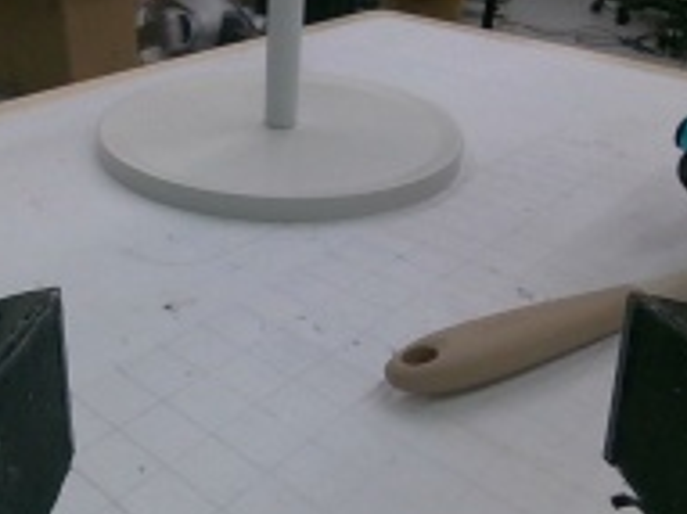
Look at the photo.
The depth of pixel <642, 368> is 10.1 cm.
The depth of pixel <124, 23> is 236.9 cm.
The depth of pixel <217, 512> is 21.4 cm.
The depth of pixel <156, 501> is 21.5 cm.
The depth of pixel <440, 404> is 26.4 cm.
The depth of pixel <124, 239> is 34.8 cm.
